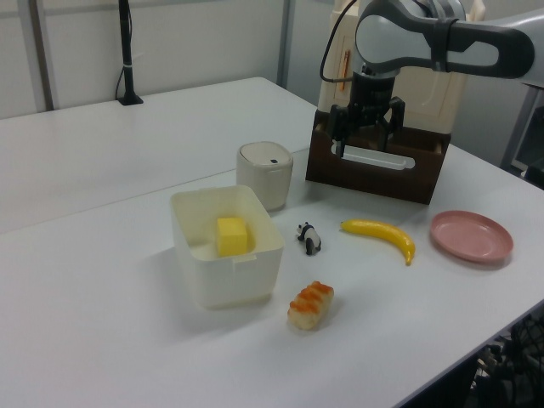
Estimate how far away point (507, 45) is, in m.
0.62
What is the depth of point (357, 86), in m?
0.92
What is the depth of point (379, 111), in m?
0.95
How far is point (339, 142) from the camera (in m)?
0.98
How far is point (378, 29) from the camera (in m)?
0.72
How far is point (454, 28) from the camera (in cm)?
65.6
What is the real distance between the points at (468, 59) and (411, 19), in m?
0.10
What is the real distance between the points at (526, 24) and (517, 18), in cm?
2.1
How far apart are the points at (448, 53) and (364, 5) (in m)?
0.22
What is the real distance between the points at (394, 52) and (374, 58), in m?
0.03
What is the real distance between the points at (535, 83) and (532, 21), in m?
0.07
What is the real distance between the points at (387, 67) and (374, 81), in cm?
15.6
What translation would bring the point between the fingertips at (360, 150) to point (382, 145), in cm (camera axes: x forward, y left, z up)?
0.6, -4.3, 1.1
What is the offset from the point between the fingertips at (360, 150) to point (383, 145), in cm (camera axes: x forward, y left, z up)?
-0.1, -4.5, 1.0
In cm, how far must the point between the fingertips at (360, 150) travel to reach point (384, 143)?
4.8
